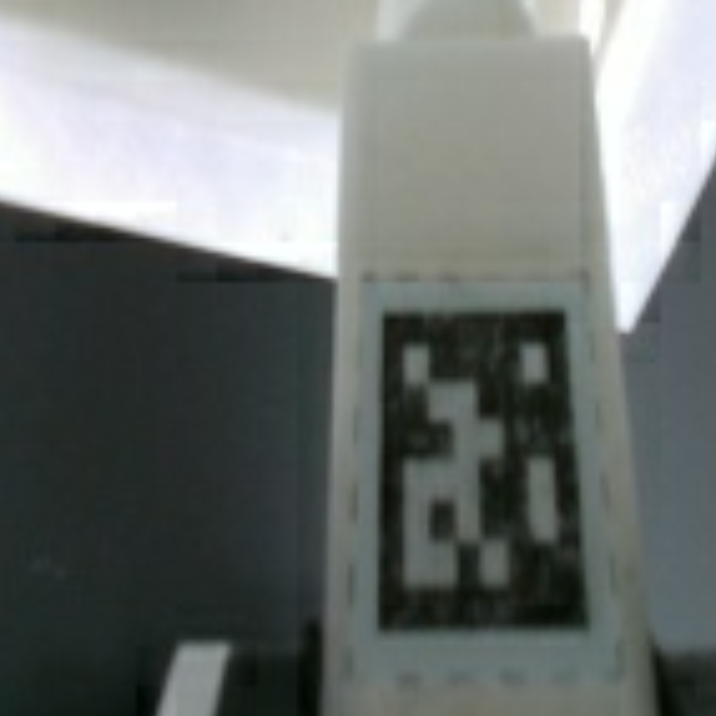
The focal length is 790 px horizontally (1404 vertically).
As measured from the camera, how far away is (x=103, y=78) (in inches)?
5.52

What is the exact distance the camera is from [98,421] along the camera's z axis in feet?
0.787

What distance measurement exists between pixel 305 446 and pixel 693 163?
133 mm

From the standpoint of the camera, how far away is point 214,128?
0.475 feet

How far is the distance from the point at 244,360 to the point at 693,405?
0.132 meters

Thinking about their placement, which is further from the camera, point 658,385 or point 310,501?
point 310,501

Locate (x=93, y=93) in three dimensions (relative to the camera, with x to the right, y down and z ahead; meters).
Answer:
(-0.046, -0.026, 0.142)

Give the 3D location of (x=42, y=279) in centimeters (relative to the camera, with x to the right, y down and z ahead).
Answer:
(-7.9, -1.1, 21.0)

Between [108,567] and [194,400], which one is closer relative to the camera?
[194,400]

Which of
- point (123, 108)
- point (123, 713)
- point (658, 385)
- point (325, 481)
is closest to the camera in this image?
point (123, 108)

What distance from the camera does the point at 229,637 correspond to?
308 mm

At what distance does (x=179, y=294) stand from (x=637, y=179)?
0.119 m

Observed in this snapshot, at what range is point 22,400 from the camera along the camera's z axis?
0.235 metres

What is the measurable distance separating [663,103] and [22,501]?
207 millimetres

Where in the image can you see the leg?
(491,325)

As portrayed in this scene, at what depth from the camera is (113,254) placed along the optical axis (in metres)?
0.205

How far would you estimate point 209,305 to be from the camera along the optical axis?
0.214 meters

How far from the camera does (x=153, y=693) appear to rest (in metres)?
0.331
